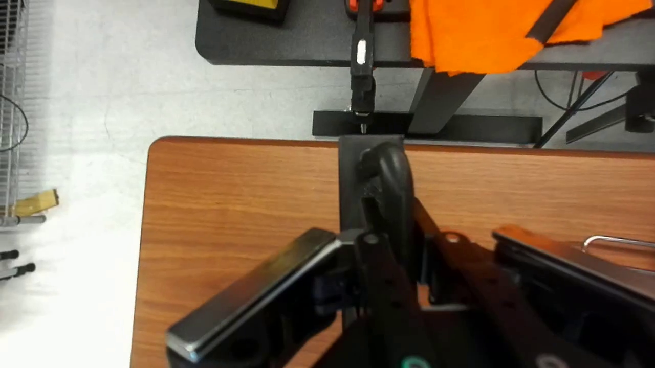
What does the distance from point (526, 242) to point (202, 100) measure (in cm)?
111.9

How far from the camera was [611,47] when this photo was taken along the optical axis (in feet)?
1.01

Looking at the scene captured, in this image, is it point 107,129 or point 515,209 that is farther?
point 107,129

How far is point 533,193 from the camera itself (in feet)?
0.97

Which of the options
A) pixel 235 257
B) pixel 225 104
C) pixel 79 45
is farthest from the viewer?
pixel 79 45

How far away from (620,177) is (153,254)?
0.39 metres

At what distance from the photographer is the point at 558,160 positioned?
295mm

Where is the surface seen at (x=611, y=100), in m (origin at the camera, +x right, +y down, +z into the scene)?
(0.701, -0.207, 0.926)

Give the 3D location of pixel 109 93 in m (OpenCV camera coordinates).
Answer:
(-0.673, -0.280, 1.163)

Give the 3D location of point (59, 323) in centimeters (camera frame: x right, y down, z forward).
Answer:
(-82.0, 42.7, 115.1)

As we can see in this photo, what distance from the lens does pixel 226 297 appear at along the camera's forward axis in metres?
0.10

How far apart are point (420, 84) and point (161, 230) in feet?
1.71

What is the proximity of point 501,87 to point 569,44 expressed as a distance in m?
0.77

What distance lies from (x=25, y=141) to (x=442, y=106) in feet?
4.15

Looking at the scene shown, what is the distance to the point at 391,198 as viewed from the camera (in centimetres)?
14.0

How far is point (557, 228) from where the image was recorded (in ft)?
0.96

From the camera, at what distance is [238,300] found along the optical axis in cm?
9.7

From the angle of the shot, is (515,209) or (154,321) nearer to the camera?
(515,209)

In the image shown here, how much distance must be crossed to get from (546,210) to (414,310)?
257 mm

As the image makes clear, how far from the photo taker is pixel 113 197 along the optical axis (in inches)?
45.01

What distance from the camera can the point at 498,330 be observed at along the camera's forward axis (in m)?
0.08

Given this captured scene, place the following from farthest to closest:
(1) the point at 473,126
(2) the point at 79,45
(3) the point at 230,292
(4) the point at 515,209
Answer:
1. (2) the point at 79,45
2. (1) the point at 473,126
3. (4) the point at 515,209
4. (3) the point at 230,292
